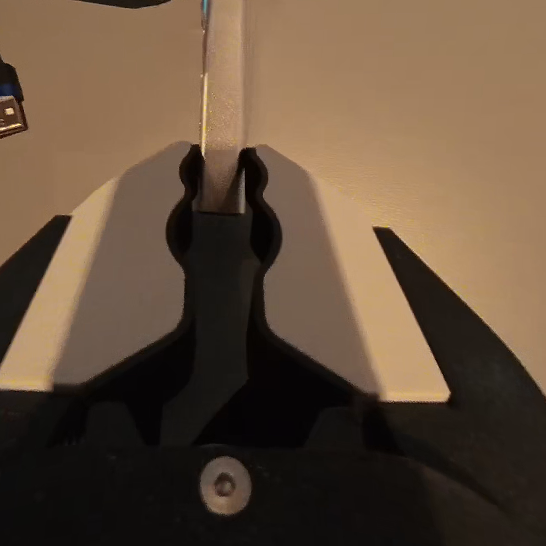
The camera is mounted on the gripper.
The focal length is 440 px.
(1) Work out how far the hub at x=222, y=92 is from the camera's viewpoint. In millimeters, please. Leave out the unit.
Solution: 137
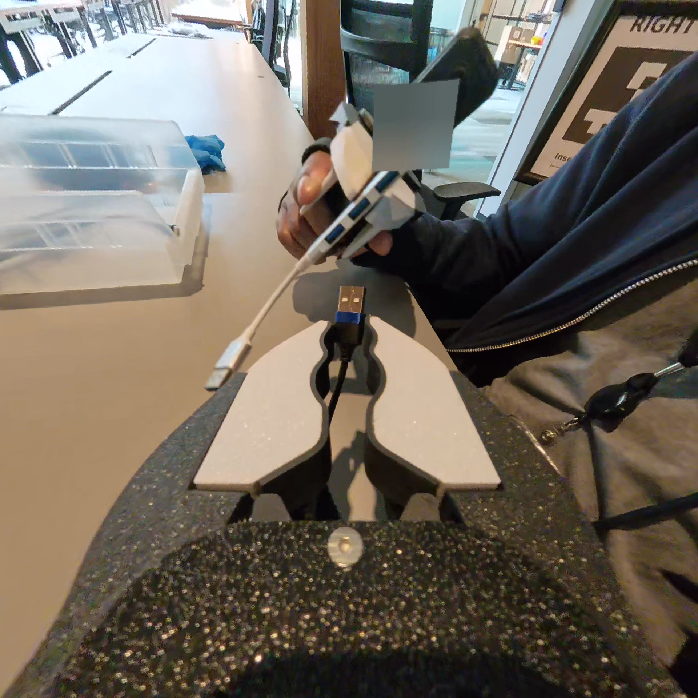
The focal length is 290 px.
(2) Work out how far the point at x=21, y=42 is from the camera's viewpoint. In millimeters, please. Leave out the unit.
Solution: 2861
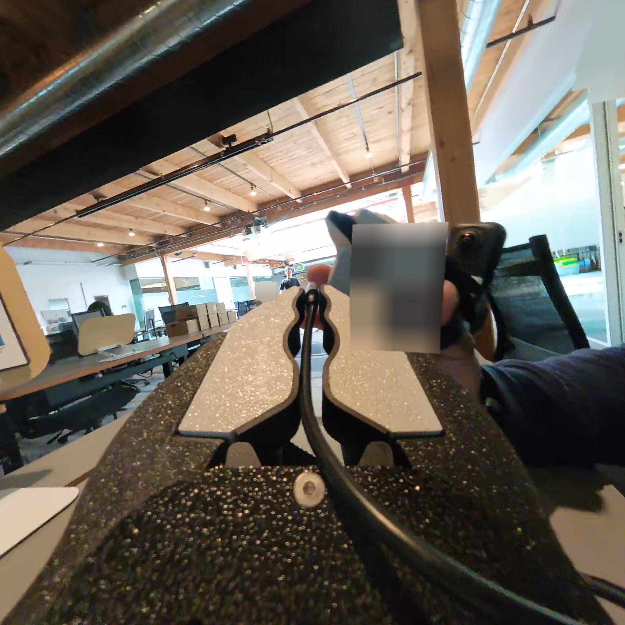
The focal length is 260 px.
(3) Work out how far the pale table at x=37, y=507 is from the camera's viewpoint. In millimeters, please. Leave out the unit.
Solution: 313
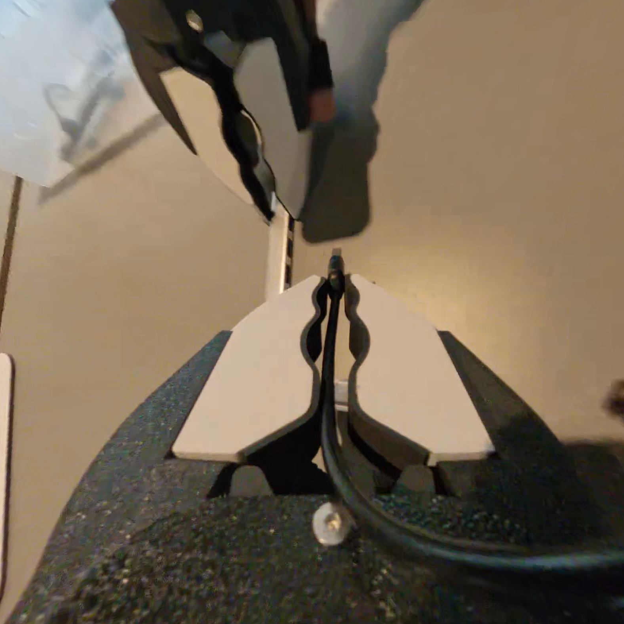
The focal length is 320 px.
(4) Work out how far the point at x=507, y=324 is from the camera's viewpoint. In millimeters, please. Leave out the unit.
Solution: 144
